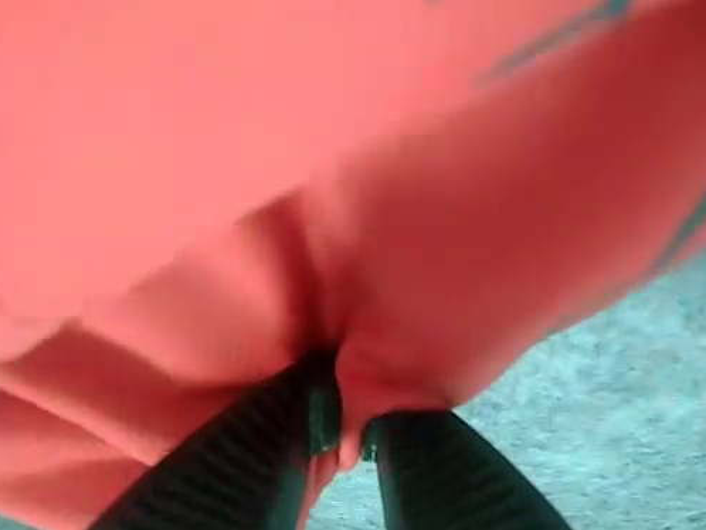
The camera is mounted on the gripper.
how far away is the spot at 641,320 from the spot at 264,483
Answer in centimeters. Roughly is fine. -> approx 8 centimeters
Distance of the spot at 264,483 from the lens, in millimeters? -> Close to 95 millimeters.
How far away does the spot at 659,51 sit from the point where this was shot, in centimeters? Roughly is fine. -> The camera is 8 centimeters from the spot at 659,51.
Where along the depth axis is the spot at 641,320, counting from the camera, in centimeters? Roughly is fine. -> Roughly 12 centimeters from the viewpoint.
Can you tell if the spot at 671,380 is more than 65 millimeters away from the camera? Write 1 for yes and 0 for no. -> 1
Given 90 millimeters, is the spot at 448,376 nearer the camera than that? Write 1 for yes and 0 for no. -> 0
